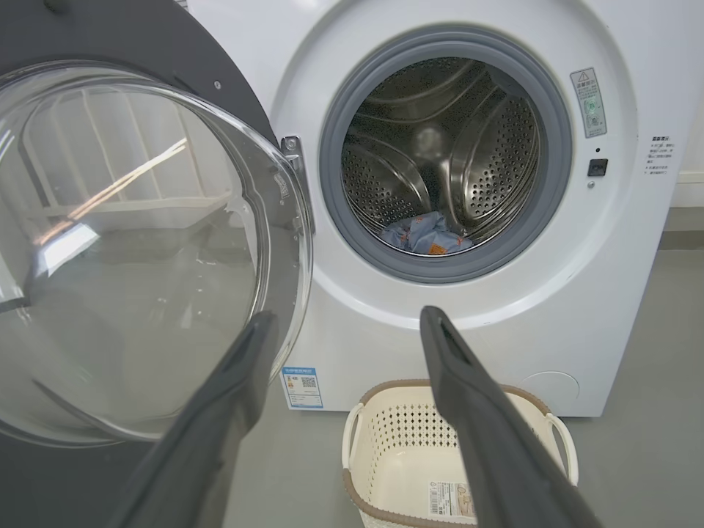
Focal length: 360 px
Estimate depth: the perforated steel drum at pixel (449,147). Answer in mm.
742 millimetres
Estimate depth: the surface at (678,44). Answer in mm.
338 millimetres
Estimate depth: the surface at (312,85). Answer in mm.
424 millimetres
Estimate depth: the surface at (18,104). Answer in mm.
187 millimetres
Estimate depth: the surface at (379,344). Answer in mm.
573 millimetres
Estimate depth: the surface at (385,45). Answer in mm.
396 millimetres
